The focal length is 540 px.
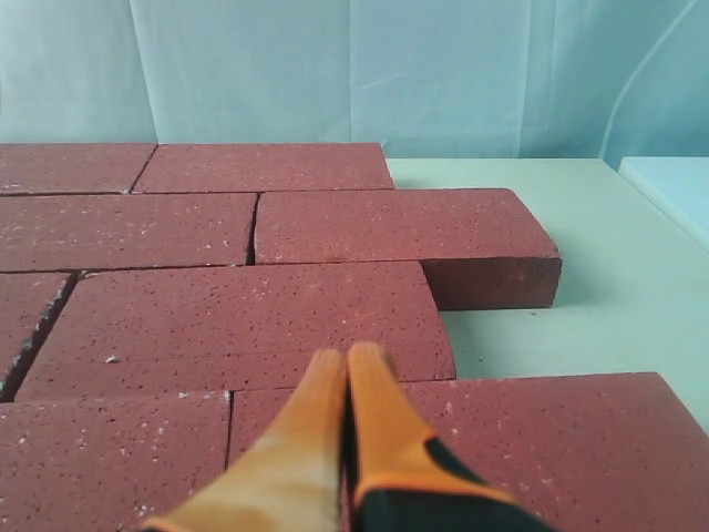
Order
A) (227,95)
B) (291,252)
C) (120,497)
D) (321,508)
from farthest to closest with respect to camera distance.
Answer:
(227,95) > (291,252) > (120,497) > (321,508)

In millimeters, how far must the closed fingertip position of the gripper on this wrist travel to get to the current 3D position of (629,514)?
187

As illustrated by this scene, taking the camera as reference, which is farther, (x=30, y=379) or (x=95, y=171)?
(x=95, y=171)

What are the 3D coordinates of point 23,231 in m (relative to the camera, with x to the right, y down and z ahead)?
(-0.256, -0.009, 0.430)

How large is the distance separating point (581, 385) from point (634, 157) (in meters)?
0.482

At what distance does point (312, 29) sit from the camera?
62.5 cm

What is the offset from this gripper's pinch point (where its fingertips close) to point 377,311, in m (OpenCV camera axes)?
(0.017, 0.013, 0.234)

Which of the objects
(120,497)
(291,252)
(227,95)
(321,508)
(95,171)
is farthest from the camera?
(227,95)

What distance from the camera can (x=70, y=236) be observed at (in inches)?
16.70

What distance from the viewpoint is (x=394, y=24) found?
0.626 m

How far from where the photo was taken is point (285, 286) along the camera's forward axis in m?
0.374

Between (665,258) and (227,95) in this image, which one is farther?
(227,95)

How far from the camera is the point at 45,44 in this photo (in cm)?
63.2

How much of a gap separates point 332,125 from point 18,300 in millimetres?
421

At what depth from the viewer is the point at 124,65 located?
0.644 metres

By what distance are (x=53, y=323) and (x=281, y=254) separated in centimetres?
15.4

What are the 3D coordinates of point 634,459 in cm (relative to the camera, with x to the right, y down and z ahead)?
(13.2, 10.2, 25.9)

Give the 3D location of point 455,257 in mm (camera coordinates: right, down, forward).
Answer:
(78, 12, 410)

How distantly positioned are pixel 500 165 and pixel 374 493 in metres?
0.656

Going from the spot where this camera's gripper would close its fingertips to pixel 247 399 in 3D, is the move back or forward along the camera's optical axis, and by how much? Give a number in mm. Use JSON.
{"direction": "forward", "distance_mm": 167}

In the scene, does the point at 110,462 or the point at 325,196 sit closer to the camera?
the point at 110,462

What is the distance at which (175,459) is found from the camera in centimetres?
25.6

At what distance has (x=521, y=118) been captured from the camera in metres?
0.688

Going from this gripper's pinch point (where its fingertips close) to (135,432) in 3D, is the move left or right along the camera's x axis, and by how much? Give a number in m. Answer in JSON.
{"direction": "left", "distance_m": 0.105}

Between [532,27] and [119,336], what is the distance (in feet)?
1.808

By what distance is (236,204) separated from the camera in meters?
0.471

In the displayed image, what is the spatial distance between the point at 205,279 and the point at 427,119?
405 millimetres
